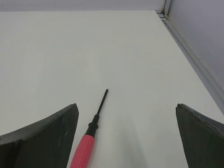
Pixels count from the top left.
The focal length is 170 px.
Range to the metal rail seen at x=200, y=67, in metres?
0.425
How much farther into the scene does the point at x=173, y=5 lie than the point at x=200, y=119, in metres?
0.464
What distance separates the point at x=162, y=160 from the camera, in metres?
0.252
What's the straight distance from the metal rail seen at x=200, y=67 over to the point at x=162, y=160, in metres?
0.278
Find the depth of the point at x=130, y=80. Answer in metres.
0.365
Can you measure the point at x=189, y=144 to the point at x=173, y=5, in metres?
0.564
I'd like the distance from the camera to the point at x=26, y=49. Answer in metres.
0.426
